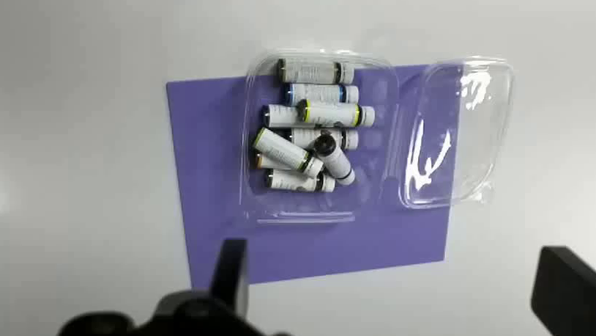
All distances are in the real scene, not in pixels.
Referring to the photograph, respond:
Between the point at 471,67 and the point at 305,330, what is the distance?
0.395 meters

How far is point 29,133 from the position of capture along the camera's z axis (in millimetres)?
552

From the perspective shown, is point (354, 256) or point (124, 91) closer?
point (124, 91)

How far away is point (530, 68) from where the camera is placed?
0.634 meters

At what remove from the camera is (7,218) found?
1.902ft

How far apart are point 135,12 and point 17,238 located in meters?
0.281

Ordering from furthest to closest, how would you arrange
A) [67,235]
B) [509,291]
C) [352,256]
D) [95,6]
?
[509,291] → [352,256] → [67,235] → [95,6]

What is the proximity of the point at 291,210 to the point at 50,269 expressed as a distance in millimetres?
287

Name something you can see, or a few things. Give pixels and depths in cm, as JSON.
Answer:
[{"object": "purple sheet", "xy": [350, 252], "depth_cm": 68.2}]

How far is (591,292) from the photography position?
0.130 meters

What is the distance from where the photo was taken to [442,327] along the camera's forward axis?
76.4 centimetres

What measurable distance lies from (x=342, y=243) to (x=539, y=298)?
1.721 feet

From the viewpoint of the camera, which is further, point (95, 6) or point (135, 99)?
point (135, 99)

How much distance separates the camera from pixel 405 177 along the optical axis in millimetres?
655

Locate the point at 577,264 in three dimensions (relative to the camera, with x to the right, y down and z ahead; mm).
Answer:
(74, 26, 142)

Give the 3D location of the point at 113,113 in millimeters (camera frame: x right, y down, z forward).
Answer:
(-191, -56, 560)

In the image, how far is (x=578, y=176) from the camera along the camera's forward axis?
708 mm

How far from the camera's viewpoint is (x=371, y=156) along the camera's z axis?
634 millimetres
